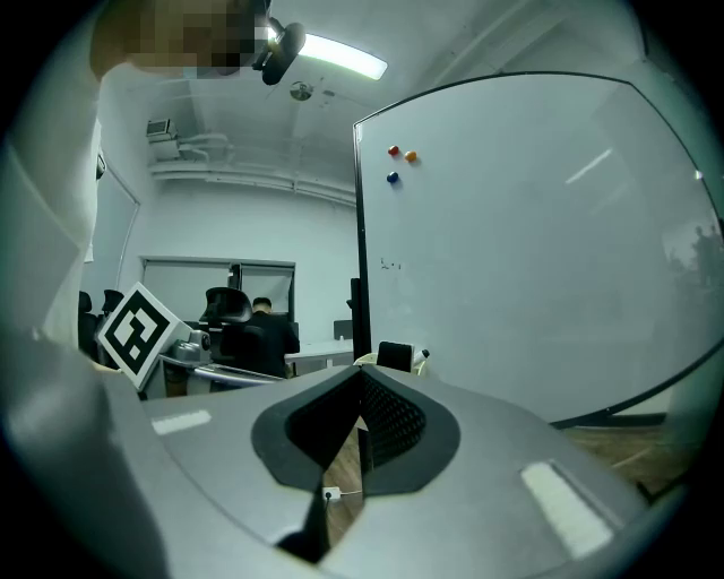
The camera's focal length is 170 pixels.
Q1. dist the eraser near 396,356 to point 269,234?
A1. 2.42 metres.

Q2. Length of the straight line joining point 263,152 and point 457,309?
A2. 2.92 metres.

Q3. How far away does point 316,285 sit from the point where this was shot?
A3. 2.33 metres.

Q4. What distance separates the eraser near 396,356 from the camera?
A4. 0.24 metres.

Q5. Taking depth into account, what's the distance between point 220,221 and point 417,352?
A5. 2.68 metres.

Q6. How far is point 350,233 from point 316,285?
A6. 1.00 metres.

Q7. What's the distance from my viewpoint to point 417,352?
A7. 0.30 metres.

